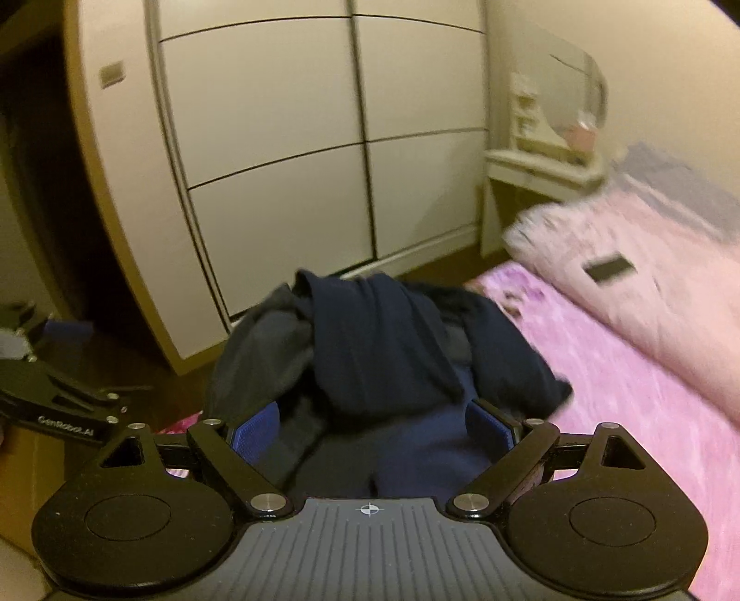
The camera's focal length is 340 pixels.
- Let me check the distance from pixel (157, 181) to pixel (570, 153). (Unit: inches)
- 86.3 inches.
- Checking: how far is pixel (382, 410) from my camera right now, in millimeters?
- 416 millimeters.
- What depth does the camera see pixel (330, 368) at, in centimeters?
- 41.2 centimeters.
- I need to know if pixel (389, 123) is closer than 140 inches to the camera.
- Yep.
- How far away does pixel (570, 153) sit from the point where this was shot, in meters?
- 1.648 meters.
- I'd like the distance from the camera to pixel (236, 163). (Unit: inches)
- 54.6 inches.
